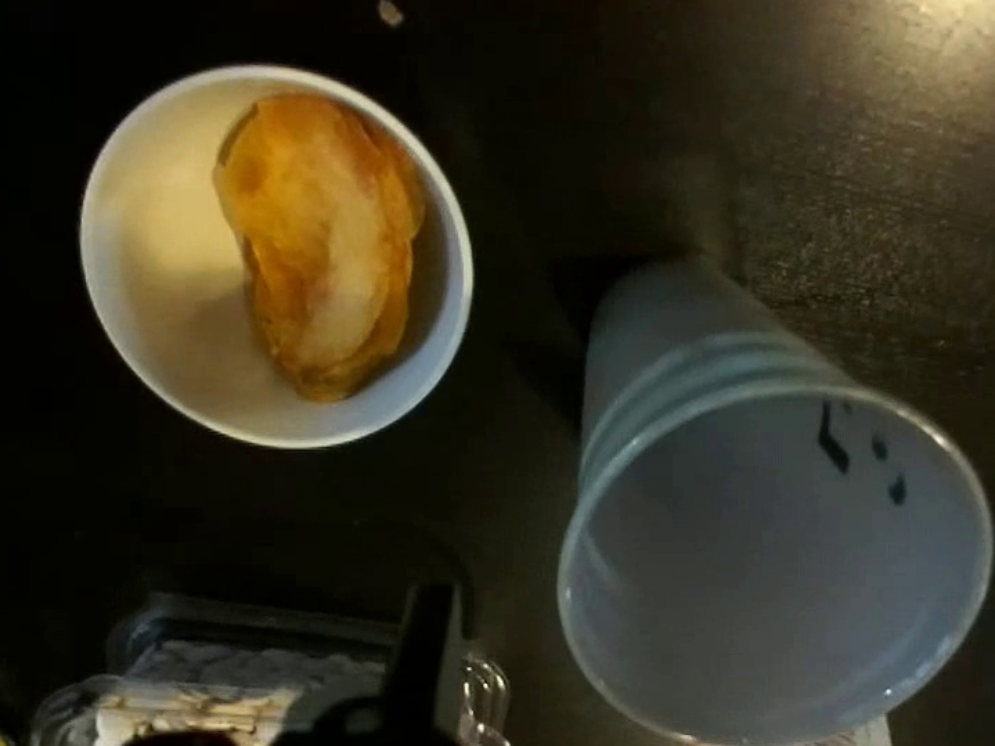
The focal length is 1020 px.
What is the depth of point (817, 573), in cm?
28.1
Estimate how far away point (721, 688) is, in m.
0.261
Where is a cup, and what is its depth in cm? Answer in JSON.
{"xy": [777, 561], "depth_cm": 29.6}
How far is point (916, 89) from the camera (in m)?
0.342
